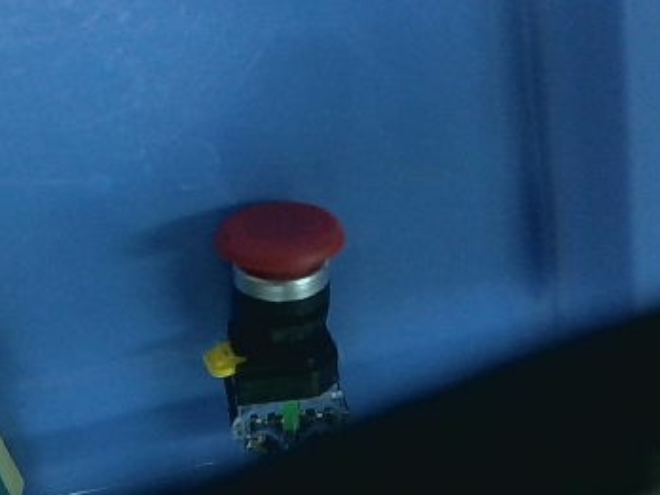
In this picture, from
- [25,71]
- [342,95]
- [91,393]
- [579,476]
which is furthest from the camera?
[91,393]

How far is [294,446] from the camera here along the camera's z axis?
0.305 ft

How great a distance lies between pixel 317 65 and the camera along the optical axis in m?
0.253

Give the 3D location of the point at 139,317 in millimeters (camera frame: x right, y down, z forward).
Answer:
(-60, 22, 274)

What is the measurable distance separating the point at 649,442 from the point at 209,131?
0.612ft

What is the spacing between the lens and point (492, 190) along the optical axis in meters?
0.279

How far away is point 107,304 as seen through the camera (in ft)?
0.886

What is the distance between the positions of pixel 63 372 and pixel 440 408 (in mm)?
207

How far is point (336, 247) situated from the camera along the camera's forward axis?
0.252 meters

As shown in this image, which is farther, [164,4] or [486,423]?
[164,4]

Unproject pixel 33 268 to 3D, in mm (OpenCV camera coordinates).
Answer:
(-90, 7, 261)

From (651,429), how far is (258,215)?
0.182 metres

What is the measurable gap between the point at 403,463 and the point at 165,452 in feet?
0.729

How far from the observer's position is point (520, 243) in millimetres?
288

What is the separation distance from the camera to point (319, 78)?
10.02 inches

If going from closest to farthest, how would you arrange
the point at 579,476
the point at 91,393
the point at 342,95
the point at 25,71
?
the point at 579,476
the point at 25,71
the point at 342,95
the point at 91,393

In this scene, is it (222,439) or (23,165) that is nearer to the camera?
(23,165)

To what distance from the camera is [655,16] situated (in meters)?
0.245

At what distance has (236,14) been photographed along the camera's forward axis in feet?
0.797

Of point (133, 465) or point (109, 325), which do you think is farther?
point (133, 465)

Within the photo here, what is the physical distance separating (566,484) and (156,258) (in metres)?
0.198

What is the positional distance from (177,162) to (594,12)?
125mm

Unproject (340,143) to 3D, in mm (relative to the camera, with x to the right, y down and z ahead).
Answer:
(3, -31, 264)
